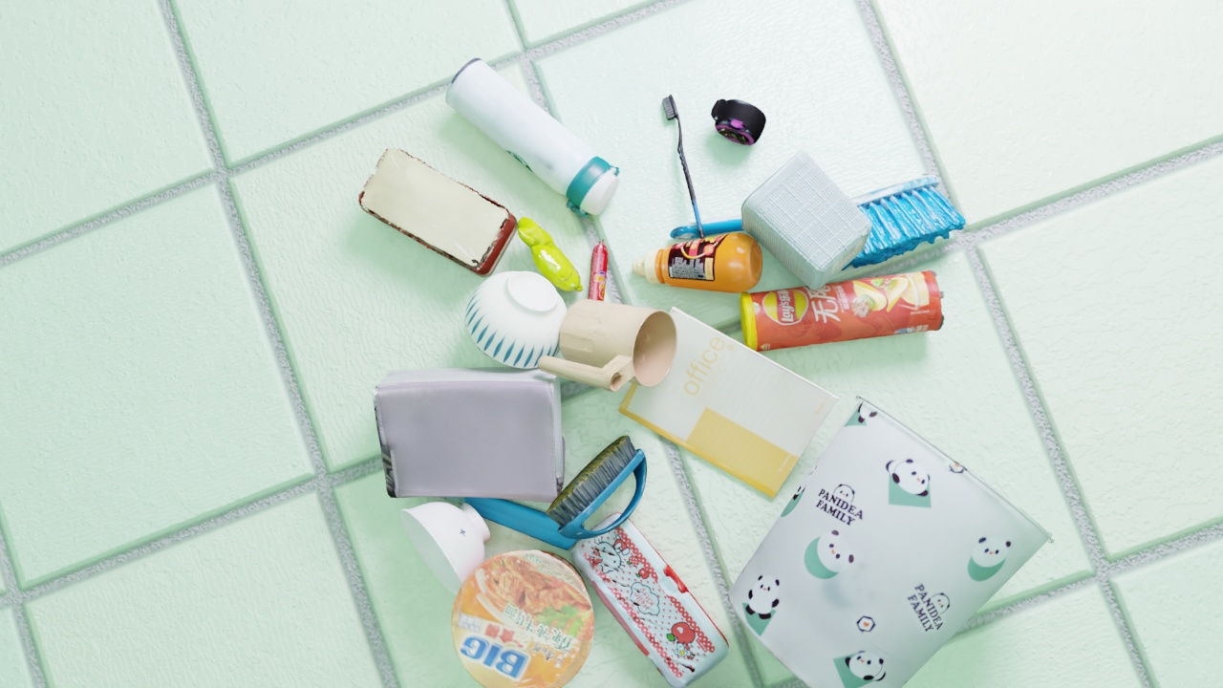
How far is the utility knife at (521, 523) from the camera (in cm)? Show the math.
Edge pixels: (465, 498), (576, 542)
Actual size across the view ~ 13.8 cm
Size in the image = sqrt((576 - 465)**2 + (542 - 498)**2) = 119 px
Focal length ~ 880 px
Distance from the camera = focal length * actual size / size in the image = 880 * 13.8 / 119 = 102.1 cm
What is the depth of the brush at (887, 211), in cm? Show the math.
Edge pixels: (670, 237), (938, 181)
Actual size across the view ~ 31.4 cm
Size in the image = sqrt((938 - 670)**2 + (237 - 181)**2) = 274 px
Distance from the camera = focal length * actual size / size in the image = 880 * 31.4 / 274 = 100.8 cm
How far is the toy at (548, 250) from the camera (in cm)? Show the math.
Edge pixels: (519, 218), (576, 291)
Actual size across the view ~ 10.6 cm
Size in the image = sqrt((576 - 519)**2 + (291 - 218)**2) = 93 px
Distance from the camera = focal length * actual size / size in the image = 880 * 10.6 / 93 = 100.3 cm
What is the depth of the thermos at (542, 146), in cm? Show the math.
Edge pixels: (453, 76), (611, 201)
Actual size across the view ~ 23.5 cm
Size in the image = sqrt((611 - 453)**2 + (201 - 76)**2) = 201 px
Distance from the camera = focal length * actual size / size in the image = 880 * 23.5 / 201 = 102.9 cm
